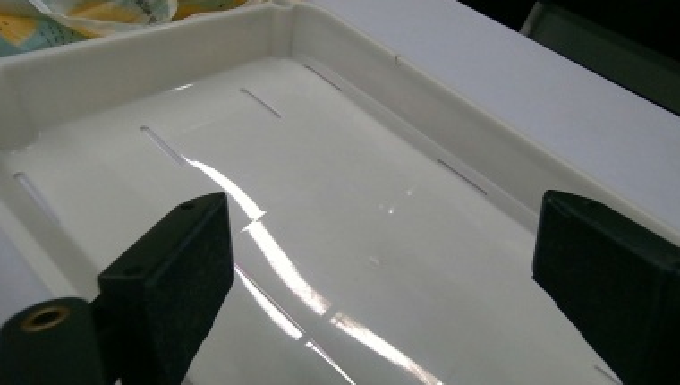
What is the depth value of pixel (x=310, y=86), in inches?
10.2in

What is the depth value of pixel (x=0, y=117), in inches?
6.6in

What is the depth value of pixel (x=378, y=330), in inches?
6.3in

